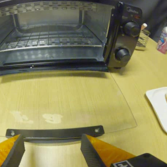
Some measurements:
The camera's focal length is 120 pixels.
Is it the spot at (11,41) or the black toaster oven located at (52,33) that's closer to the camera? Reply in plain English.
=> The spot at (11,41) is closer to the camera.
Quick one: depth of the spot at (75,59)? Reply in plain English.
=> 0.257 m from the camera.
depth of the spot at (67,73)
Reply in plain English.
=> About 0.274 m.
Compared to the spot at (0,160), how much farther from the lens is the spot at (118,19)? Reply in plain English.
=> 0.126 m.
Range to the spot at (23,87)? Reply in plain English.
=> I'd say 0.232 m.
Give the depth of the spot at (40,154) relative to the camera. Reply in plain English.
=> I'd estimate 0.144 m.
